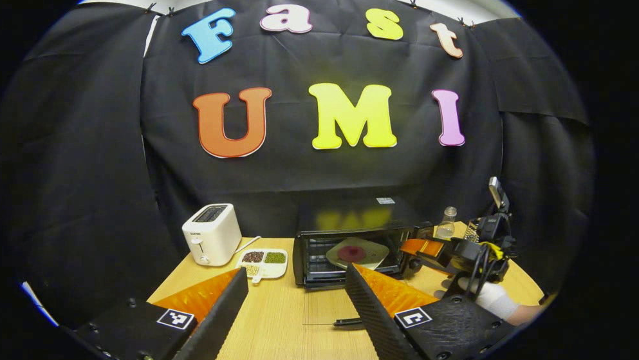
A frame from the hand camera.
Input: Please report the distance between the lens and point [194, 189].
Output: Estimated at 67.5 cm.
Input: which one is more distant point [441, 226] or point [410, 104]
Output: Probably point [410, 104].
Input: Estimate how far from the lens point [313, 75] is.
Output: Maybe 67.0 cm.
Input: What depth does the camera see point [415, 122] at?
Output: About 72.6 cm.
Input: What's the camera depth reading for point [278, 201]?
Output: It's about 72.9 cm away.
Input: 40 cm — is point [455, 146] closer than that to the camera? True or false?
Output: false
